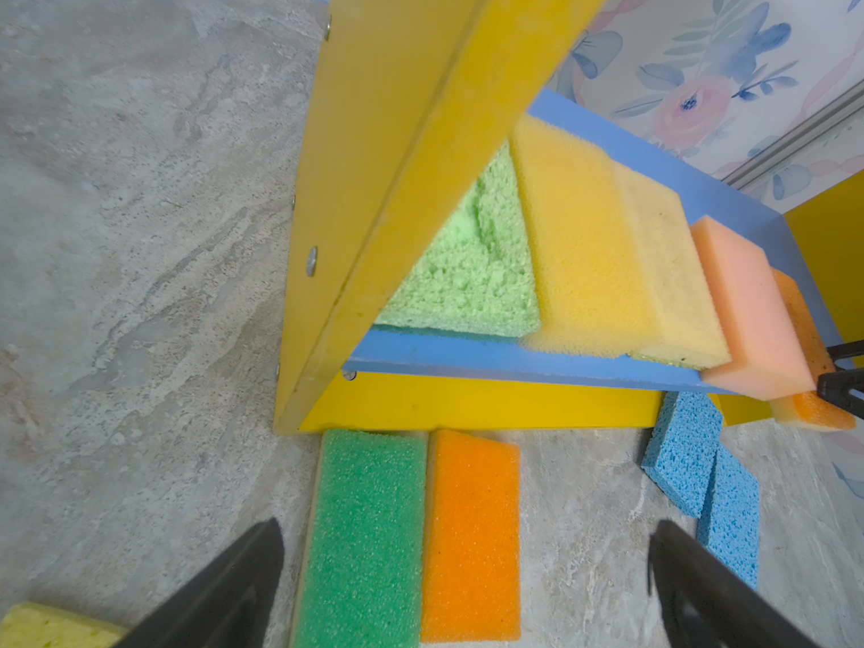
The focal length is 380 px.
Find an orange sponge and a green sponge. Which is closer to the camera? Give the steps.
Orange sponge: at (471, 522), depth: about 25.8 cm
Green sponge: at (357, 603), depth: about 21.1 cm
Depths: 21.1 < 25.8
Answer: green sponge
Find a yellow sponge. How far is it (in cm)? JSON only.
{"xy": [38, 630], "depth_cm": 15.7}
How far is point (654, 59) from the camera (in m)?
0.56
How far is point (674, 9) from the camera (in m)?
0.50
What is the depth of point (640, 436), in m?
0.40
